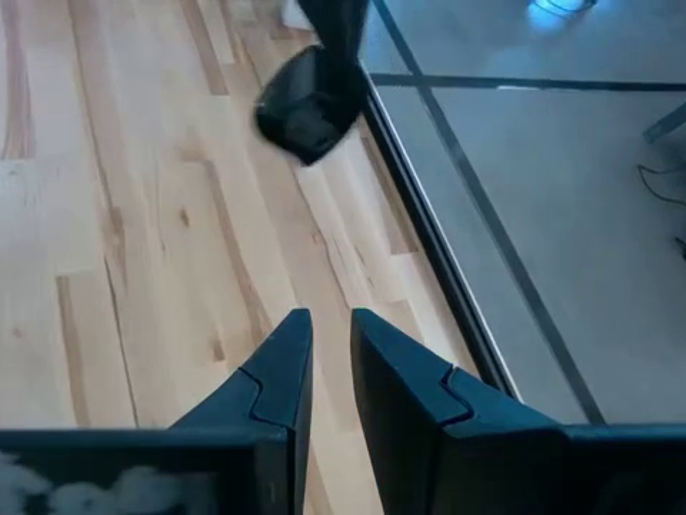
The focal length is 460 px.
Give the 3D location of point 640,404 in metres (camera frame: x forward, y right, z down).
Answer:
(1.819, 1.095, 0.542)

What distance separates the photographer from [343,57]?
358 mm

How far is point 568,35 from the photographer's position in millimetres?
2995

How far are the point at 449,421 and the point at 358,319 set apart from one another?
1.66 inches

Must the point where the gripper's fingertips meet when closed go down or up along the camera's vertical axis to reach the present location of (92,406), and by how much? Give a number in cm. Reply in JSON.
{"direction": "down", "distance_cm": 10.5}

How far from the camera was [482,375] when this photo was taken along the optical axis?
53.1 cm

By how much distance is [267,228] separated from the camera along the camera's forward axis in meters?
0.507

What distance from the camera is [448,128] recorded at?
2.140m

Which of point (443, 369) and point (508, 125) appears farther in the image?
point (508, 125)

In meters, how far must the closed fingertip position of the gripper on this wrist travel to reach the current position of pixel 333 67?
0.301

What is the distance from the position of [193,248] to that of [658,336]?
7.080 feet

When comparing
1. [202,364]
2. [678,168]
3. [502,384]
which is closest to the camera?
[202,364]

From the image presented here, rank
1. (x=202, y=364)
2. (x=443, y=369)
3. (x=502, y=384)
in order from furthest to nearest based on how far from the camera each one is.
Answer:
1. (x=502, y=384)
2. (x=202, y=364)
3. (x=443, y=369)

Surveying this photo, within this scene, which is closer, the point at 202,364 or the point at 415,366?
the point at 415,366

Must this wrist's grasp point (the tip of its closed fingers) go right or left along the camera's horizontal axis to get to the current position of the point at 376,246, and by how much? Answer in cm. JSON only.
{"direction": "right", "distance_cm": 3.8}

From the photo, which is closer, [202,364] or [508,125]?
[202,364]

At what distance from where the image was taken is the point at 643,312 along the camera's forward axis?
2.065m

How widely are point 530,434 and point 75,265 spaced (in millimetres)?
444

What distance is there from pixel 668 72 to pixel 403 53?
212.7cm

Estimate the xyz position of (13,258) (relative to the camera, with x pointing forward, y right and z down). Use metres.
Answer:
(0.384, -0.293, 0.001)

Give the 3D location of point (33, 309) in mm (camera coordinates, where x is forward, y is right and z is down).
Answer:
(373, -266, 45)

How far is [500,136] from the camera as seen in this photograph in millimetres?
2250

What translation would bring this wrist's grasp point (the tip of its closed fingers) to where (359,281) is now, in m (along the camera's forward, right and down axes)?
(0.415, 0.017, 0.008)

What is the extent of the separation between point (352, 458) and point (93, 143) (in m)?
0.410

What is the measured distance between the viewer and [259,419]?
59 millimetres

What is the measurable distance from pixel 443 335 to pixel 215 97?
1.288 feet

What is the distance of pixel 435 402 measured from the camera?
6.7 cm
